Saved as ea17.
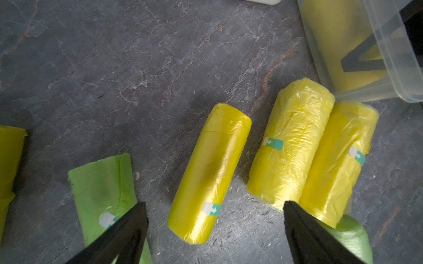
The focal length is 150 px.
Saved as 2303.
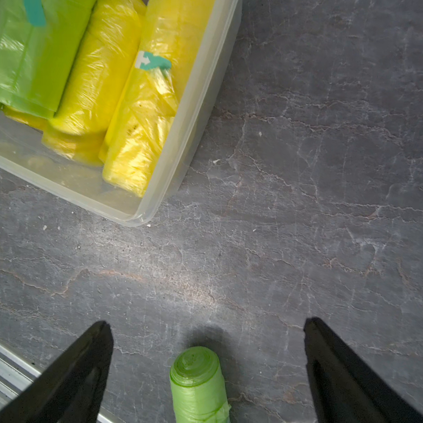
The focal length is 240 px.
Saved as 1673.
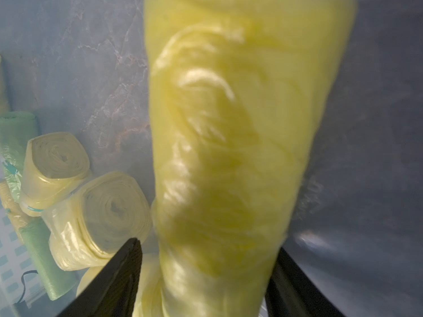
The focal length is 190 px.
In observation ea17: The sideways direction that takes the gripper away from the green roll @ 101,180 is right.
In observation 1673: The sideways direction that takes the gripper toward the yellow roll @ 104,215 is left.
